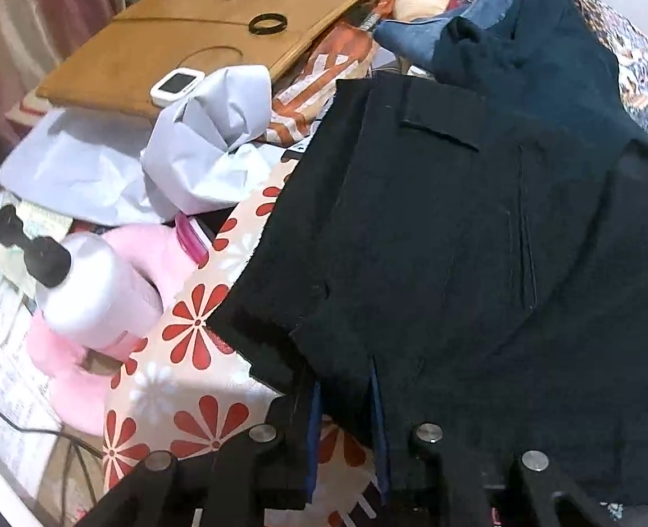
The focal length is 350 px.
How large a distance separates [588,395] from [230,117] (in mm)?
285

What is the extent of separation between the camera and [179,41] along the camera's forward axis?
0.987 feet

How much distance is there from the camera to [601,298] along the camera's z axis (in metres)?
0.117

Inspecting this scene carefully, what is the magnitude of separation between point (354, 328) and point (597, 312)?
0.108 m

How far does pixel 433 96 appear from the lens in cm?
16.5

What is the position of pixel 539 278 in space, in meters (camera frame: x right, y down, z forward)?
(0.088, 0.005, 0.122)

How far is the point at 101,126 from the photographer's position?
0.345 m

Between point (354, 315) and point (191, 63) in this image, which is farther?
point (191, 63)

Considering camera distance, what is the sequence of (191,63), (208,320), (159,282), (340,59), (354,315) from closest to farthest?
(354,315)
(208,320)
(159,282)
(191,63)
(340,59)

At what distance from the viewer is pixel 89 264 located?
171mm

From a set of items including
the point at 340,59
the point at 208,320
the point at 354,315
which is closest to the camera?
the point at 354,315

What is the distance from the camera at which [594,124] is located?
0.221 m

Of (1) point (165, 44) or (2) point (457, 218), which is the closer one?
(2) point (457, 218)

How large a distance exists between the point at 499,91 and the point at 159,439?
308 millimetres

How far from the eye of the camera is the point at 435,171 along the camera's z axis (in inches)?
5.87

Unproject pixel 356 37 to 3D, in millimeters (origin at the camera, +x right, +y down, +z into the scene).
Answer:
(38, -297, 382)

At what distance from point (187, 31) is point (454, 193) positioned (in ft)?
1.190

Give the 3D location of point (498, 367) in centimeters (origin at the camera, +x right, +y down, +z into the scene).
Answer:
(6.0, 3.6, 10.5)

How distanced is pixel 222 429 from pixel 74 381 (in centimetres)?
19.0

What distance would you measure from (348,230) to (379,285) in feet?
0.088

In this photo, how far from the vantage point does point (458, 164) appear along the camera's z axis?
0.152 m

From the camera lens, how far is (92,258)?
6.82 inches

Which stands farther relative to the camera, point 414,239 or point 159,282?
point 159,282
